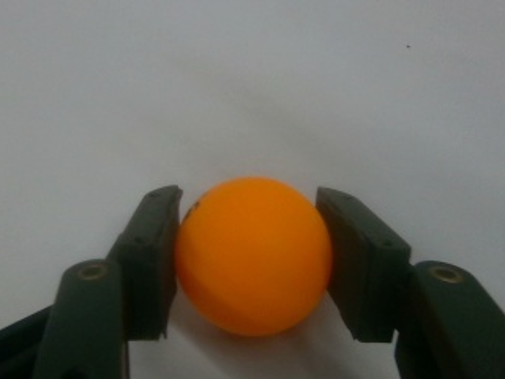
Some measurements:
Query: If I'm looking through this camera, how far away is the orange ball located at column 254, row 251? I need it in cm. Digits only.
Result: 7.3
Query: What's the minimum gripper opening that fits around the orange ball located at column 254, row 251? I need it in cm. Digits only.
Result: 3.6
